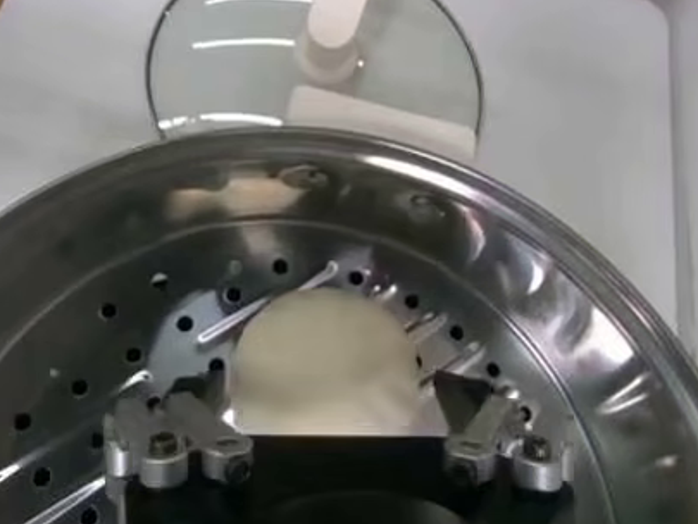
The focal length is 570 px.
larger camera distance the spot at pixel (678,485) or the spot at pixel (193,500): spot at pixel (678,485)
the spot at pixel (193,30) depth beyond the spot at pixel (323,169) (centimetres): 26.1
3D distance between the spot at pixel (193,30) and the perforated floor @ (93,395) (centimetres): 35.9
